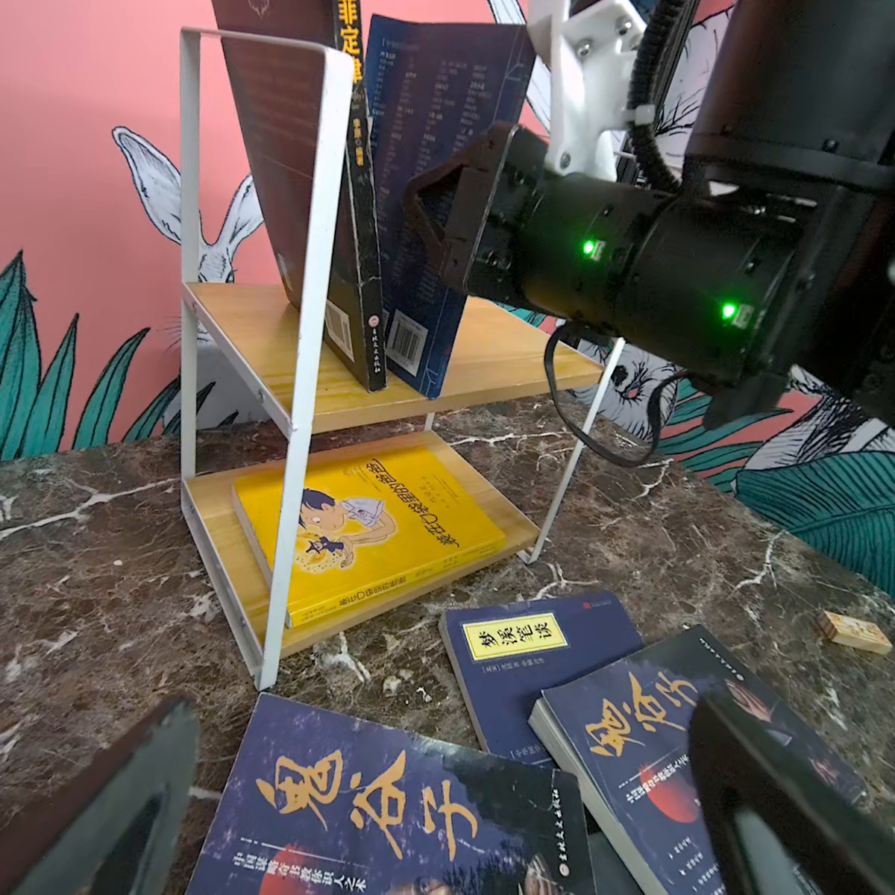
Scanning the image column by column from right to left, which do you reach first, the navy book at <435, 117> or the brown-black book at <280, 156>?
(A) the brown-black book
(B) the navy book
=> B
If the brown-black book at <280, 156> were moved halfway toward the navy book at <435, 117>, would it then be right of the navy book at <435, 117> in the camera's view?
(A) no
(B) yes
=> A
